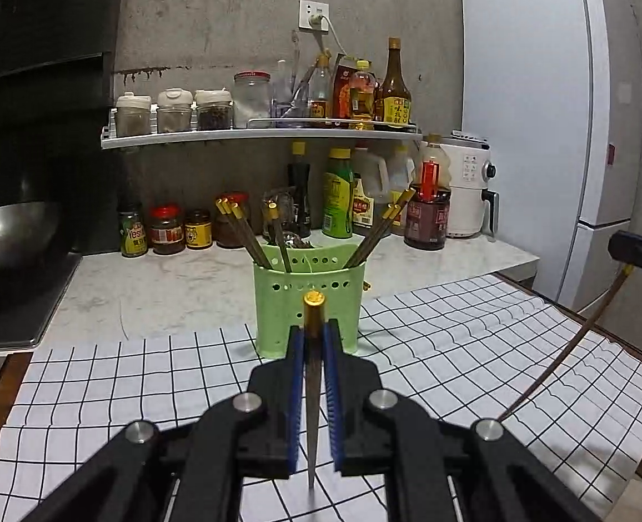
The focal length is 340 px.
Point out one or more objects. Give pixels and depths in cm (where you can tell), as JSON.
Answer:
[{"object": "wok", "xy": [0, 229]}, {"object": "checked mat", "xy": [100, 396], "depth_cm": 32.7}, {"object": "green perforated holder", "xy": [277, 312], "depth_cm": 41.9}, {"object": "brown chopstick", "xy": [312, 412]}, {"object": "fridge", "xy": [544, 112], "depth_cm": 75.1}]

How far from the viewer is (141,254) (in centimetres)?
75.9

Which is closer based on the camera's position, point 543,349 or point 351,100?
point 543,349

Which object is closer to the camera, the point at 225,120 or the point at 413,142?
the point at 225,120

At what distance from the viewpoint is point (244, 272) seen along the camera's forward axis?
0.703 metres

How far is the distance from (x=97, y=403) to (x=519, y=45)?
1257mm

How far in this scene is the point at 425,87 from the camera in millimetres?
968

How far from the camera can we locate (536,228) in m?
0.860

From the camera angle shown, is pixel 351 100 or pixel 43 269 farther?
pixel 351 100

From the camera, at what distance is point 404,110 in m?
0.828

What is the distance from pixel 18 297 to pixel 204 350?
1.466 feet

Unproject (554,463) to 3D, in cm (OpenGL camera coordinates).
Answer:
(25.3, -21.9, -25.6)

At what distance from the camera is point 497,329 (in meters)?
0.507

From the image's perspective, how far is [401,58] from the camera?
0.902 m

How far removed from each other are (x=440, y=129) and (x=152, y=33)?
0.924m

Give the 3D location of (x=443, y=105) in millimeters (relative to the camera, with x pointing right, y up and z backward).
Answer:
(415, 517, -1017)

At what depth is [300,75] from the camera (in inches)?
28.87

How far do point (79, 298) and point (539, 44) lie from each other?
1.310 m
